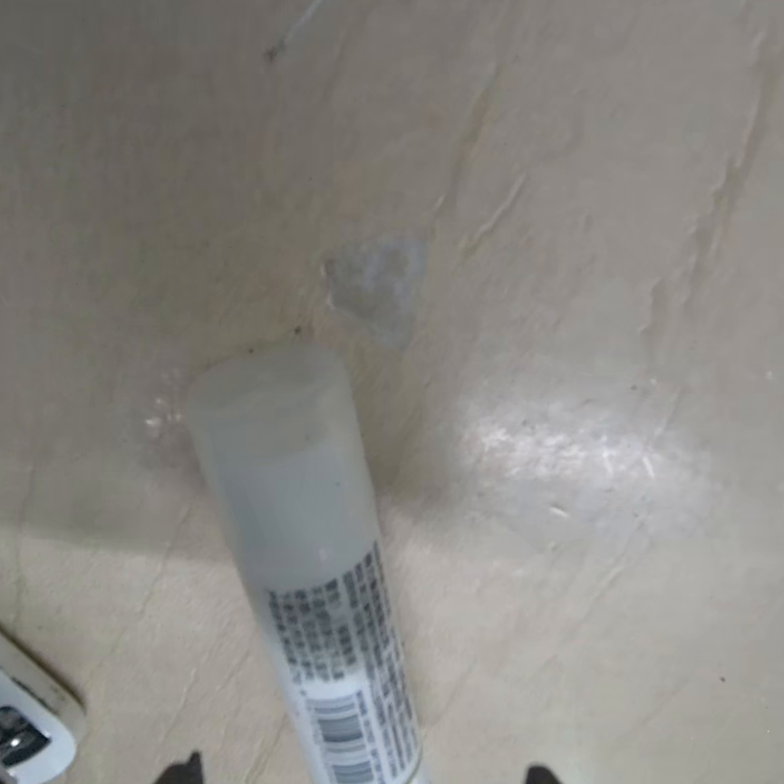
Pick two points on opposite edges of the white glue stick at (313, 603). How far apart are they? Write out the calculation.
Real size ≈ 2.1 cm
Edge pixels: (258, 622), (385, 580)
Size in pixels = √((385 - 258)² + (622 - 580)²) = 134 px
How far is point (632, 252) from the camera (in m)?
0.096
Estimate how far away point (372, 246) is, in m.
0.095
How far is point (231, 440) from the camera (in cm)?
8.7
